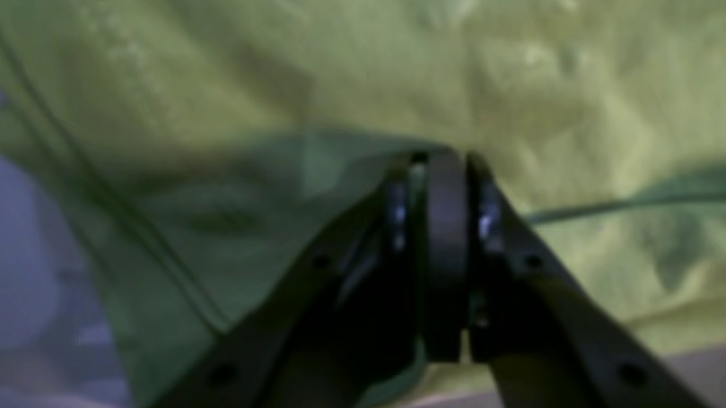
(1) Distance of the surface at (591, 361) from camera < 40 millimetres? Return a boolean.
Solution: false
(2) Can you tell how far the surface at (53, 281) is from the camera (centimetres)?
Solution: 15.0 centimetres
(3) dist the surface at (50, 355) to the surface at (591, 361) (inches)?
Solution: 6.6 inches
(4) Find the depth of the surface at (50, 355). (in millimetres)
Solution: 167 millimetres
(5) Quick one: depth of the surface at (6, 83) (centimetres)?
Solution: 11.8 centimetres
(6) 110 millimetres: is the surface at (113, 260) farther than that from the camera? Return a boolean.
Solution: true
